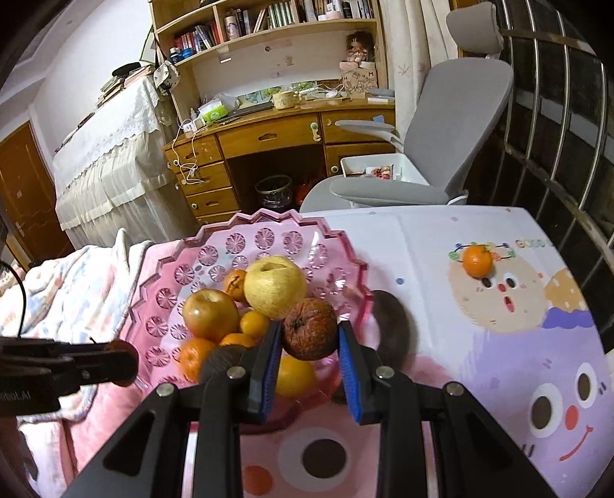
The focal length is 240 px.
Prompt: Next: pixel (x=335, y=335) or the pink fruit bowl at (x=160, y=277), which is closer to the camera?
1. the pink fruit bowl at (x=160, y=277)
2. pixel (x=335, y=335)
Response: 2

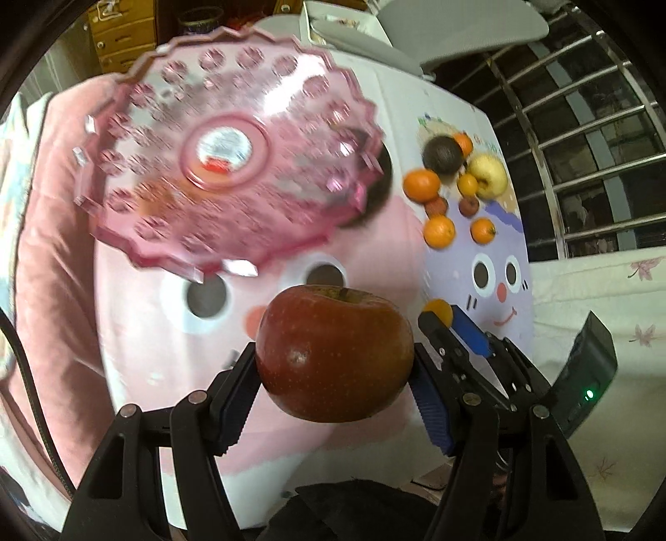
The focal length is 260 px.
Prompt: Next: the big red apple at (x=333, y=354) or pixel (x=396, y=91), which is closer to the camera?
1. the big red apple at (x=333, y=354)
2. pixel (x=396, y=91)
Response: 1

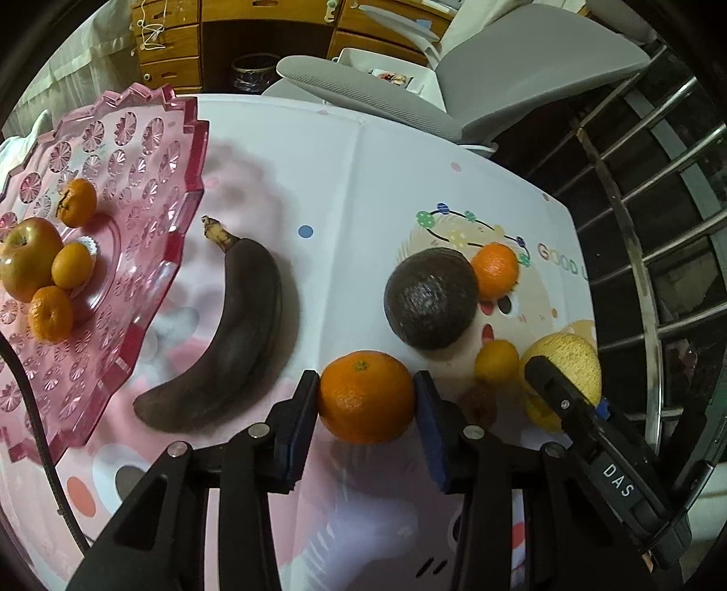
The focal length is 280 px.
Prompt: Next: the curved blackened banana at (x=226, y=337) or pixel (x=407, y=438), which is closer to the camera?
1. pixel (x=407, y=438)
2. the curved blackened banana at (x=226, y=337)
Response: 2

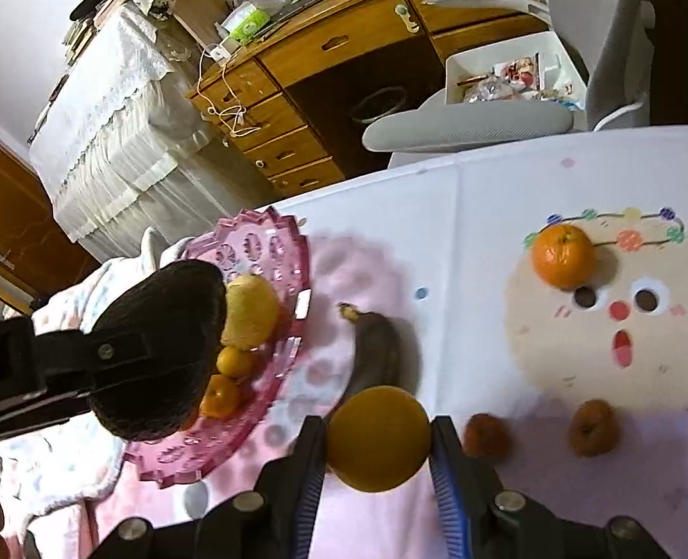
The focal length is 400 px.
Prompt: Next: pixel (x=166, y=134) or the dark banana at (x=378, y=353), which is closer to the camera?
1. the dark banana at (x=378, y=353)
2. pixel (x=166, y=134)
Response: 1

